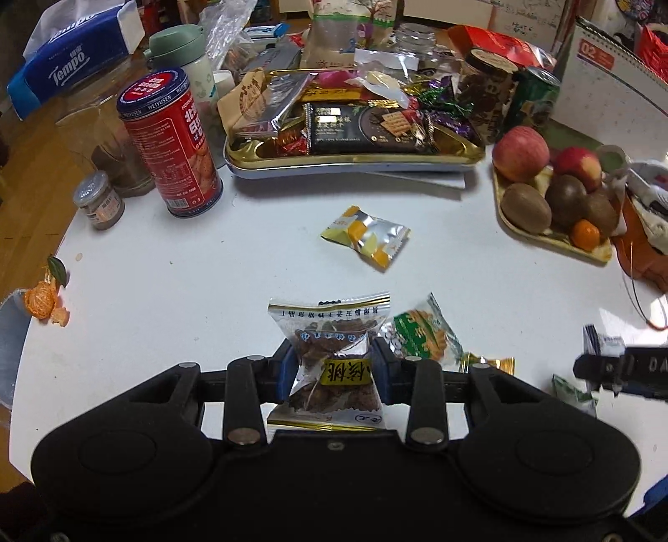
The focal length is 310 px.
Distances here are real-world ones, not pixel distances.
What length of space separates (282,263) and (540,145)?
328mm

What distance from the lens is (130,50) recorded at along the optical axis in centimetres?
20.2

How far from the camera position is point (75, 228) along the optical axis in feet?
1.058

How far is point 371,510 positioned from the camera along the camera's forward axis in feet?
0.136

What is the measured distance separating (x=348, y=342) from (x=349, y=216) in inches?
7.69

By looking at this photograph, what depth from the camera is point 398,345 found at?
233 millimetres

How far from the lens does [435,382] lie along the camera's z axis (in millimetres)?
81

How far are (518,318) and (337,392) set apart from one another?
0.220 m

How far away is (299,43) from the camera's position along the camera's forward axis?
539mm

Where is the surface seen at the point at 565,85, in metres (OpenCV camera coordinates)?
(0.313, -0.256, 0.281)

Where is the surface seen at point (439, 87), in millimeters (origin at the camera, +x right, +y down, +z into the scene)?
(142, -256, 362)

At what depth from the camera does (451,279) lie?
0.288 meters

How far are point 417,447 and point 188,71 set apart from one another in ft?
1.146

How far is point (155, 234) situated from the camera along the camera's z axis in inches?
12.34

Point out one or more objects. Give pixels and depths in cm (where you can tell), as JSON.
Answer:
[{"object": "yellow-and-silver packet", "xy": [365, 235], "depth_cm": 29.0}, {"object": "gold tray", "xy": [355, 158], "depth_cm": 29.8}, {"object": "clear walnut snack packet", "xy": [331, 352]}, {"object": "white round table", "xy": [208, 267], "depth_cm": 29.2}, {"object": "black cracker box", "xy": [368, 126], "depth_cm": 29.1}, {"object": "small jar", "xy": [97, 200], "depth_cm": 28.5}]

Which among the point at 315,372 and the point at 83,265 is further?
the point at 83,265

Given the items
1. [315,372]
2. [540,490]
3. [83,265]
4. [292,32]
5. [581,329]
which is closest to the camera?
[540,490]
